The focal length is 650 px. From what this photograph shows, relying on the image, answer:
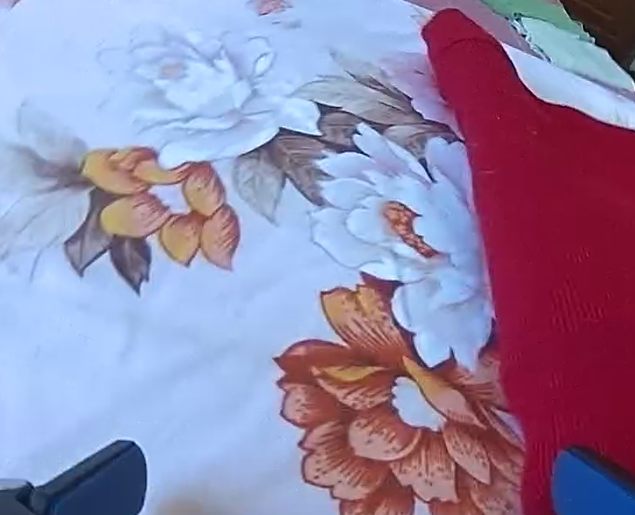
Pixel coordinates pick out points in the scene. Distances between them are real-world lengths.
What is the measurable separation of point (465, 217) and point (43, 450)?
20.1 centimetres

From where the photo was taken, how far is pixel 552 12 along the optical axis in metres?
1.532

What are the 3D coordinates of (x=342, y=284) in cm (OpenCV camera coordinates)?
(0.9, 0.9, 23.1)

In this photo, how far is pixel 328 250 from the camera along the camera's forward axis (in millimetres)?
240

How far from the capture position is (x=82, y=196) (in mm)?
216

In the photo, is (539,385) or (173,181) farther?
(173,181)

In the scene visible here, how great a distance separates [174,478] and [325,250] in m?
0.108

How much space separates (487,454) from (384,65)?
0.237 meters

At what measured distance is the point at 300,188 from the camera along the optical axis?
0.259 m

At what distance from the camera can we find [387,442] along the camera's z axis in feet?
0.619

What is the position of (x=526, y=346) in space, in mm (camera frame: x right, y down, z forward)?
(69, 29, 205)

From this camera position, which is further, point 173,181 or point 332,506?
point 173,181

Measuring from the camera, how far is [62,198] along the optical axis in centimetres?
21.1

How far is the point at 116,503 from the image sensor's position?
0.121m

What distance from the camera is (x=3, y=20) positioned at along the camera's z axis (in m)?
0.260

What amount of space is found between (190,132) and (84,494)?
17.8 centimetres

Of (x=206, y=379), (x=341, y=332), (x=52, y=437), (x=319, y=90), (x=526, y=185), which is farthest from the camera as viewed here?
(x=319, y=90)
